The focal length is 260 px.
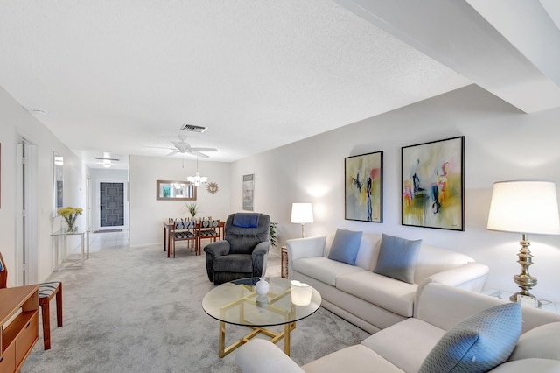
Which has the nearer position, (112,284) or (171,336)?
(171,336)

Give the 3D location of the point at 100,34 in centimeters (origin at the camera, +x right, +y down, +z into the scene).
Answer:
(-118, -99, 168)

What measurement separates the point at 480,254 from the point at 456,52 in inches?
76.7

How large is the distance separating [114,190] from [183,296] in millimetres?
8765

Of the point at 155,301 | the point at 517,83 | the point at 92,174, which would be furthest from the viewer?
the point at 92,174

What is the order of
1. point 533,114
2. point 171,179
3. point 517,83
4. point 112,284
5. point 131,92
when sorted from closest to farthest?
1. point 517,83
2. point 533,114
3. point 131,92
4. point 112,284
5. point 171,179

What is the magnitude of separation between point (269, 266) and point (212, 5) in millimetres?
4151

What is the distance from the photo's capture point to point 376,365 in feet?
4.35

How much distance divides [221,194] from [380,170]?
17.8ft

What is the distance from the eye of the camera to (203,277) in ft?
13.4

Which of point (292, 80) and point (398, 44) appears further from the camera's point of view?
point (292, 80)

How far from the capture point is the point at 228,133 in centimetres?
432

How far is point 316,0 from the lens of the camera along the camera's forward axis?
4.62ft

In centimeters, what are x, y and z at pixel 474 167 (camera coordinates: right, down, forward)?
(187, -18, 247)

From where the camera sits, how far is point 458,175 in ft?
8.37

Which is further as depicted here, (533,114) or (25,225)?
(25,225)

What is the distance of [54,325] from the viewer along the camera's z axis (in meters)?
2.57

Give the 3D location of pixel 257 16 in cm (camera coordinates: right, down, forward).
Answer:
(-13, -101, 153)

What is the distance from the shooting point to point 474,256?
246 centimetres

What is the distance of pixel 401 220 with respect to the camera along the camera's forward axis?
3.11 meters

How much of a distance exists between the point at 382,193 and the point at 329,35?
2.18 metres

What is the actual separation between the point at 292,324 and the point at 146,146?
4.78m

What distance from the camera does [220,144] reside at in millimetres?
5250
